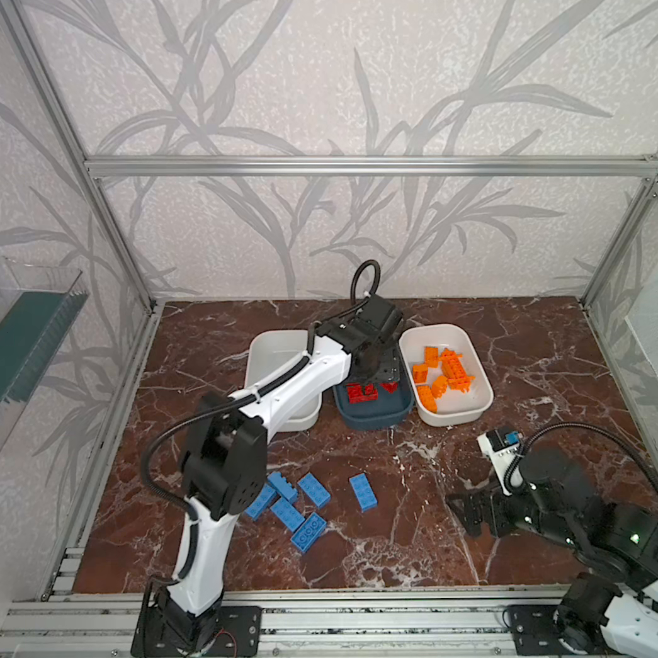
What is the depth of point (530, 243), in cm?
114.9
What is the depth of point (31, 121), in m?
0.83
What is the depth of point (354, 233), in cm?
111.9
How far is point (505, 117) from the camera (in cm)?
91.0
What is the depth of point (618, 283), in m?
1.16
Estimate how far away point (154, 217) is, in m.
1.07
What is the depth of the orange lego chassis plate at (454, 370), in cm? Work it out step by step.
Endpoints: (443, 348), (466, 391)
True span ≈ 11.1 cm
Apparent span = √((466 - 443)² + (391 - 348)²) = 49 px
Focal length ≈ 460 px
Depth = focal length × true span / apparent span = 460 × 11.1 / 49 = 104.2 cm
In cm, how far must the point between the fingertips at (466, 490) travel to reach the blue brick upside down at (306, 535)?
30.0
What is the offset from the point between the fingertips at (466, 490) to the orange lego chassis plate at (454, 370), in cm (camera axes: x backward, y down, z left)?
-28.4, -17.6, -4.5
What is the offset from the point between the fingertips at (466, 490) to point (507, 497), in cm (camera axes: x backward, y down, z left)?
9.6, -2.1, -3.4
